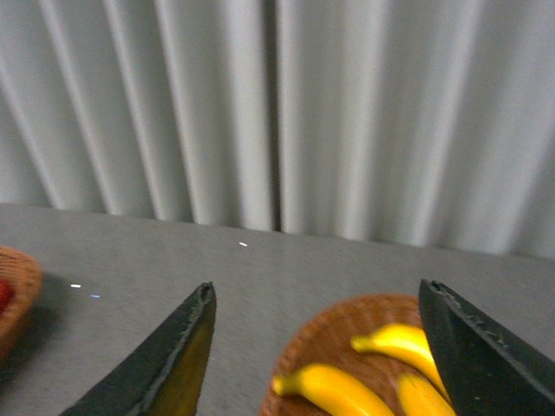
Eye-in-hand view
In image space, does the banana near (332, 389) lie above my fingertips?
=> no
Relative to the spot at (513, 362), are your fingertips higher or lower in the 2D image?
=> higher
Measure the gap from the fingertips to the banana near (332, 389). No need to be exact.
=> 266 mm
